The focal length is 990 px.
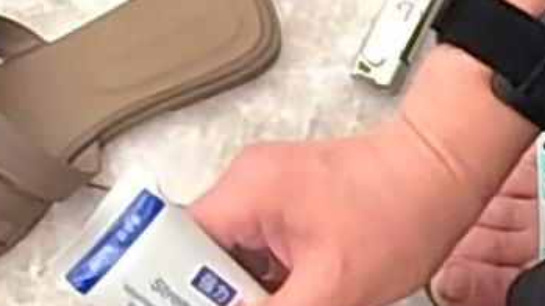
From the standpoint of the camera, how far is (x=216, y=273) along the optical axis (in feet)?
1.075

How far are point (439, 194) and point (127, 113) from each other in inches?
7.64

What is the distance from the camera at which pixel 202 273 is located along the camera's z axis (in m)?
0.326

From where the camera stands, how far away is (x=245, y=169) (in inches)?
13.01

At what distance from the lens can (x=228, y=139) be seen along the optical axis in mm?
487

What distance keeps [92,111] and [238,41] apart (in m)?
0.077

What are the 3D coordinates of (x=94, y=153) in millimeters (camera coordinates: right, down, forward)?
(-84, 0, 469)

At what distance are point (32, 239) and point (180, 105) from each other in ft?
0.312

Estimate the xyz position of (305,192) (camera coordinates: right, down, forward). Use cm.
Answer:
(1.1, 1.3, 32.5)

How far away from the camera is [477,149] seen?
32.8cm

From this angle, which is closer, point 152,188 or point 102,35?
point 152,188

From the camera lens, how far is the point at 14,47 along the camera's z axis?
0.487m

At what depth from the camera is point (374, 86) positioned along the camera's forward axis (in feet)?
1.606

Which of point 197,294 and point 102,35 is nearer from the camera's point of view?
point 197,294

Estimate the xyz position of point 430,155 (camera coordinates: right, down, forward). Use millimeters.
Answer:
(52, 1, 329)

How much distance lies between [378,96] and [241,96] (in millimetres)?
68

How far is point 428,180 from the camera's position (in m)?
0.327

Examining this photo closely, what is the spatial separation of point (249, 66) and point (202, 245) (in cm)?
17.6

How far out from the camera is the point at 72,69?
1.577 feet

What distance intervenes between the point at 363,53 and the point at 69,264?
22.2 cm

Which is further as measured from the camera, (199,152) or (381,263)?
(199,152)
